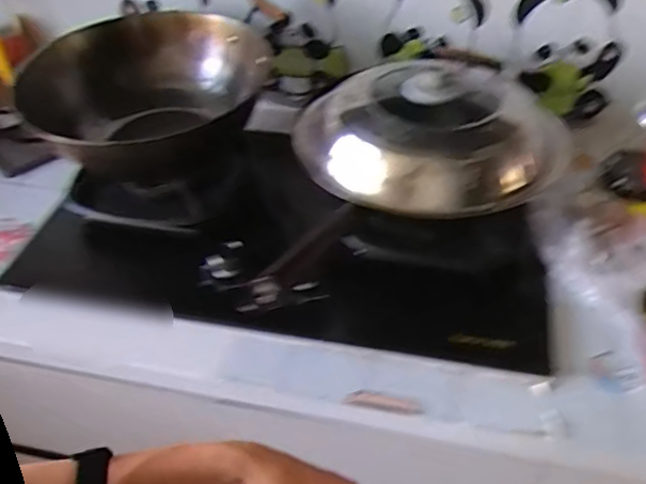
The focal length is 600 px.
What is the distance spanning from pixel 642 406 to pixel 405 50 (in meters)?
0.646

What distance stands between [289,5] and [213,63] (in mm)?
174

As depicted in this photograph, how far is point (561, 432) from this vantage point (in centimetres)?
65.0

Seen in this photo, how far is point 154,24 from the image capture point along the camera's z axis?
100.5 cm

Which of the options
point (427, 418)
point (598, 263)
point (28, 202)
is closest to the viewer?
point (427, 418)

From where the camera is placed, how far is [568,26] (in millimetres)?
908

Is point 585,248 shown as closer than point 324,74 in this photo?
Yes

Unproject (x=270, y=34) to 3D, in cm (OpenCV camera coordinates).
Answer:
(-9.0, -35.7, 103.1)

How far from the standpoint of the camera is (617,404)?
2.202 ft

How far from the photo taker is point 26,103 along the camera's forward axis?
999 mm

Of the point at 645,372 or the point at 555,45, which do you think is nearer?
the point at 645,372

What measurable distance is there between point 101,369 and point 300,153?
0.372 metres

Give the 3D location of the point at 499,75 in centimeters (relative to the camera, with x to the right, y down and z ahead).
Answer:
(25.5, -24.1, 86.6)

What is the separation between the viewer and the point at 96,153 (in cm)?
80.9

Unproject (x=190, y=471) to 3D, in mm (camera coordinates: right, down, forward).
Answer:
(-96, 166, 433)

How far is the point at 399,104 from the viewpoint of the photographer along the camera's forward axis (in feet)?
2.394

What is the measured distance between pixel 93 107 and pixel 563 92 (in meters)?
0.782

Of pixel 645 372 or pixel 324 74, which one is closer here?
pixel 645 372

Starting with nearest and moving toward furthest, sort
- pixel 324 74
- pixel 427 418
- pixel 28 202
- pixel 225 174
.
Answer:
pixel 427 418, pixel 225 174, pixel 28 202, pixel 324 74

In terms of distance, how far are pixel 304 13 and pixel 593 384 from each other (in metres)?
0.726

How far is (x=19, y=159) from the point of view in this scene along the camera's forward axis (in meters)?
1.121

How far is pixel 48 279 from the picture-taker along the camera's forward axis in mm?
920

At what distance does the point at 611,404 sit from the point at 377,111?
1.403 feet
